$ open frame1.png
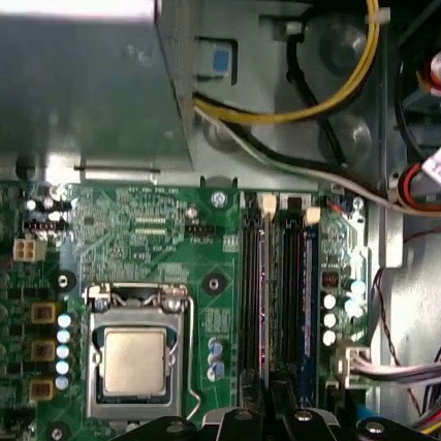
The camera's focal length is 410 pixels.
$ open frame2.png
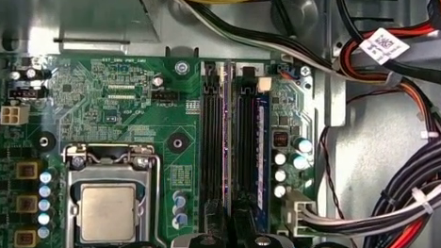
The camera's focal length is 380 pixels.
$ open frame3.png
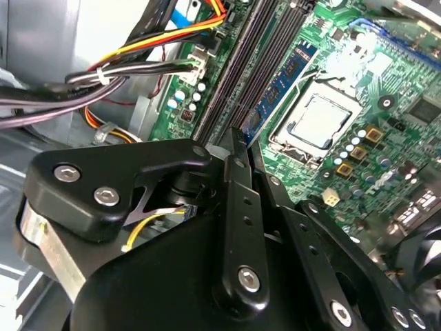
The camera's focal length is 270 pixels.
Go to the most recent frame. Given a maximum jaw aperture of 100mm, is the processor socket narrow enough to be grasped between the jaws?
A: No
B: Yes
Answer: B
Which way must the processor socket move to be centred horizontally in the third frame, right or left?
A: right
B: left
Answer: B
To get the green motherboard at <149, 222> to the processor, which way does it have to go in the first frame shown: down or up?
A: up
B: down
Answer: B
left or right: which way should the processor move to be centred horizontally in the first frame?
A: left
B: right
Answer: B
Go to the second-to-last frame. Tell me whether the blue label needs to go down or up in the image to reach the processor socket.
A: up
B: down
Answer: B
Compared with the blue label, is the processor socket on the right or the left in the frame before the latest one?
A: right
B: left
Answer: B
